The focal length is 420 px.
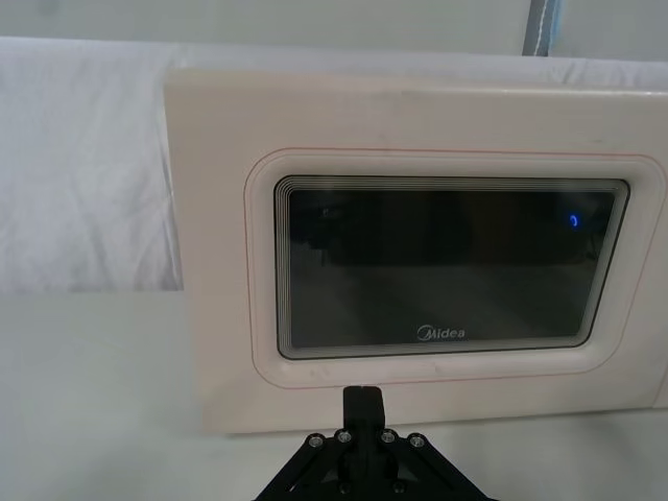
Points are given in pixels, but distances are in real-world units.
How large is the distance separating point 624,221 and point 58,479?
0.416 meters

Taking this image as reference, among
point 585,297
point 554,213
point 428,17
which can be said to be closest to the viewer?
point 554,213

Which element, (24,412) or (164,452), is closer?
(164,452)

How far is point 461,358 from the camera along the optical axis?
29.5 centimetres

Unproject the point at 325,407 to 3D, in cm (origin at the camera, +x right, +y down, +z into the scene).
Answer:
(-0.8, 11.0, 29.2)

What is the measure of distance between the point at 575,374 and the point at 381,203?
20.5 cm

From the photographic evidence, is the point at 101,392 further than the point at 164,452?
Yes

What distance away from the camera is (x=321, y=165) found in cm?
22.6

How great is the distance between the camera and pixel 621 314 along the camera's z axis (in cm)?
29.4

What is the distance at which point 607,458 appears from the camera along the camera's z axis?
29.4 cm

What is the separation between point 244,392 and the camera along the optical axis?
0.917ft

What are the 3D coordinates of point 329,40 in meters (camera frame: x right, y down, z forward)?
(-0.014, -0.389, 0.757)

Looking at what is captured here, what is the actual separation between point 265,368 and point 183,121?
16.2 centimetres

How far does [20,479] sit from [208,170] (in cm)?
25.2

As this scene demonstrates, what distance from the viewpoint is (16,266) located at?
57.3 centimetres

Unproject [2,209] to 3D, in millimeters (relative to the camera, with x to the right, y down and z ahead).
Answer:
(-444, -56, 544)

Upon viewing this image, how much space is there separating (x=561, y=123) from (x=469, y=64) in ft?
1.203

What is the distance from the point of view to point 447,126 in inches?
8.92

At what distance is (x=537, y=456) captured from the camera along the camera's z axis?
0.294 m

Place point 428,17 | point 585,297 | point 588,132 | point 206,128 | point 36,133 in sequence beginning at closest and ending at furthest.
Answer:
point 206,128
point 588,132
point 585,297
point 36,133
point 428,17

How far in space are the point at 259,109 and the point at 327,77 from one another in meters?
0.039

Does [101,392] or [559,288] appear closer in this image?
[559,288]

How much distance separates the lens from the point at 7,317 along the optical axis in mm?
463
